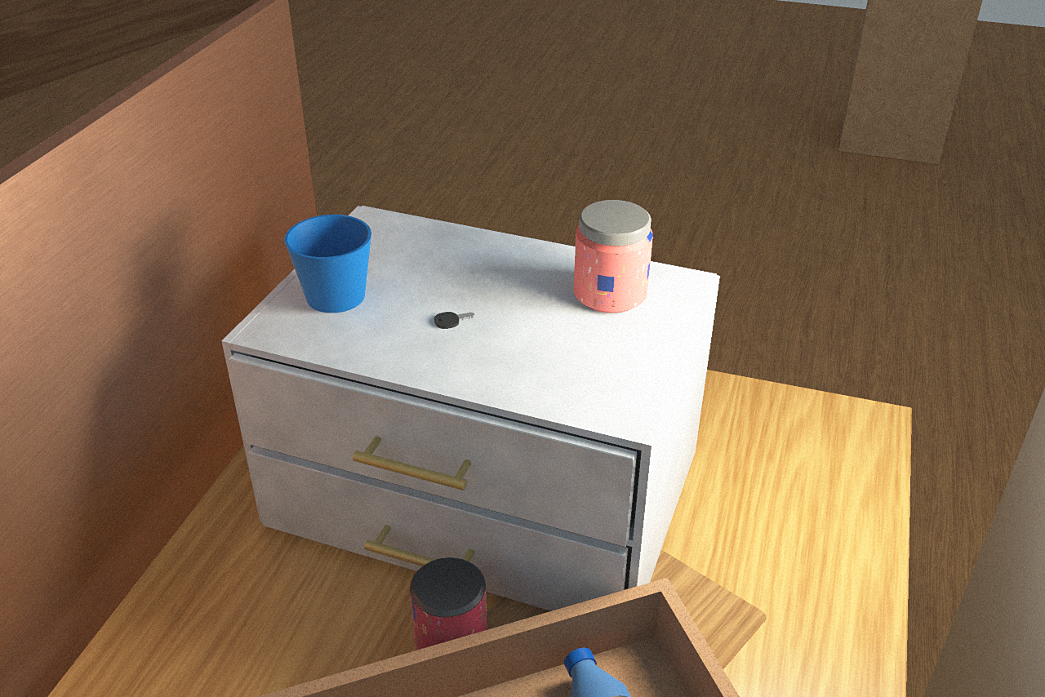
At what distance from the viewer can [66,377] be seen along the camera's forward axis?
3.469 feet

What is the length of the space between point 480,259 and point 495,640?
430 millimetres

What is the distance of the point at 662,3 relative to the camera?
482.1 centimetres

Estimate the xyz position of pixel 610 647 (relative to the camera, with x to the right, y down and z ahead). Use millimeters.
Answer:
(91, 311, 1081)

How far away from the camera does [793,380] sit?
2.596 m

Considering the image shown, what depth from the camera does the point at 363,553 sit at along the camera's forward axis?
1174mm

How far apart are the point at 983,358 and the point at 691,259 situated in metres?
0.837

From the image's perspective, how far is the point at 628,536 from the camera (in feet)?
3.344

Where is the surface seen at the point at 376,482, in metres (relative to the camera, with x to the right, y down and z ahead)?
(-0.155, 0.142, 1.104)

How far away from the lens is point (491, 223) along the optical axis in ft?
10.538

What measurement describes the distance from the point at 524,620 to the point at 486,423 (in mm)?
203

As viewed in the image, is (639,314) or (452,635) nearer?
(452,635)

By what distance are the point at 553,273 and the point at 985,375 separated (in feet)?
6.023

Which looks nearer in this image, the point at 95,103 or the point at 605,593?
the point at 605,593

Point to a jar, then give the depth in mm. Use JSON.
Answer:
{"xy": [612, 256], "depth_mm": 1063}

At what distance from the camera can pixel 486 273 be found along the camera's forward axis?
3.849 ft

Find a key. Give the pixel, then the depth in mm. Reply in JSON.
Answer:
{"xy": [451, 319], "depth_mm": 1096}

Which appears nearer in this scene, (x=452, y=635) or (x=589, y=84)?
(x=452, y=635)

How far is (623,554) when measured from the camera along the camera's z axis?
3.363ft
